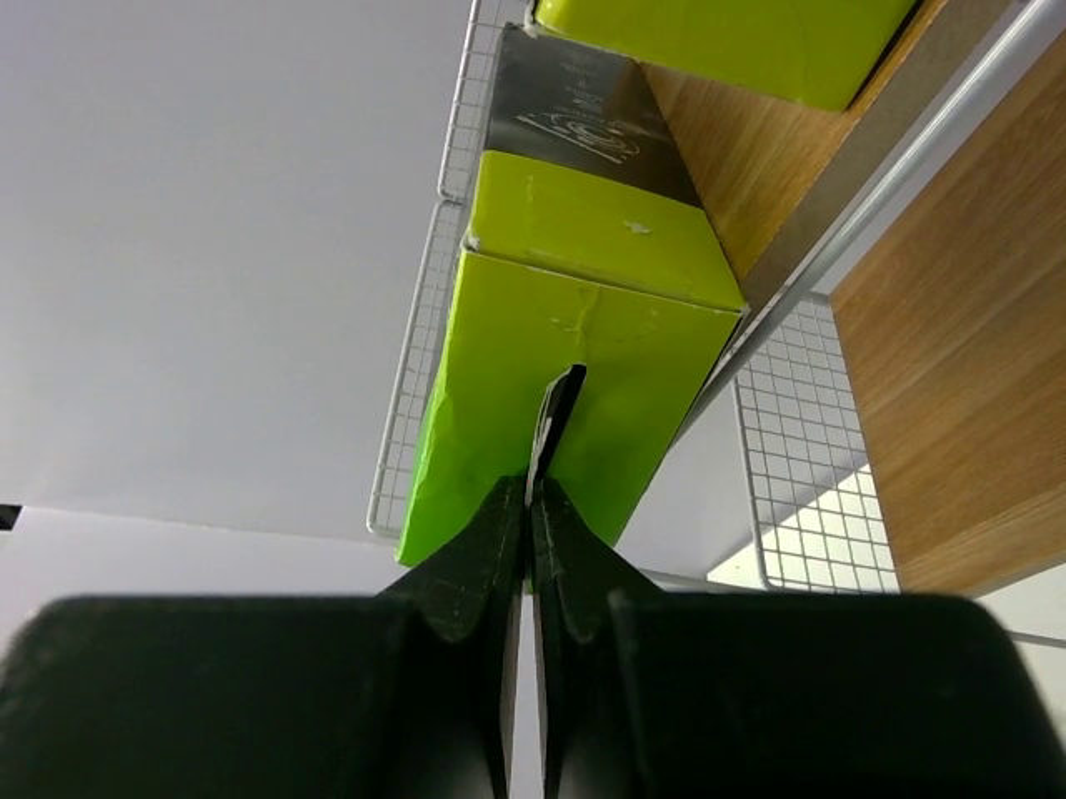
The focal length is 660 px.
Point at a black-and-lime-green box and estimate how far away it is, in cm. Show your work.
Pixel: (593, 265)
Edge pixels: (456, 294), (722, 349)
Size in pixels = √((722 - 456)² + (349 - 294)²) = 272 px
Physical size ≈ 5.5 cm
Depth = focal length · physical size / size in pixels = 660 · 5.5 / 272 = 13.3 cm
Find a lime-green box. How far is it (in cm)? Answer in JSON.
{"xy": [805, 50], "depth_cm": 9.7}
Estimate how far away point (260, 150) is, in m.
0.403
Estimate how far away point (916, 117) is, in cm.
10.1
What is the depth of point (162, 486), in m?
0.793
